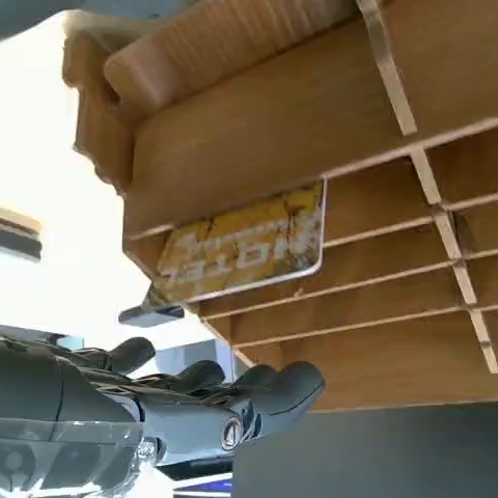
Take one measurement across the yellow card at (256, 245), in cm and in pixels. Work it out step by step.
Real size: about 5.3 cm
Edge pixels: (152, 281), (324, 223)
Apparent size = sqrt((324 - 152)^2 + (281 - 223)^2) = 182 px
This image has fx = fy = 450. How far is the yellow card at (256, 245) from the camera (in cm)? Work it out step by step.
Depth = focal length * real size / apparent size = 450 * 5.3 / 182 = 13.1 cm
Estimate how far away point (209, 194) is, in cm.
14.7
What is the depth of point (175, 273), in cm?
13.2
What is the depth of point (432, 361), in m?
0.206
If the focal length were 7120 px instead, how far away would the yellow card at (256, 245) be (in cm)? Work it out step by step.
Depth = focal length * real size / apparent size = 7120 * 5.3 / 182 = 207.3 cm
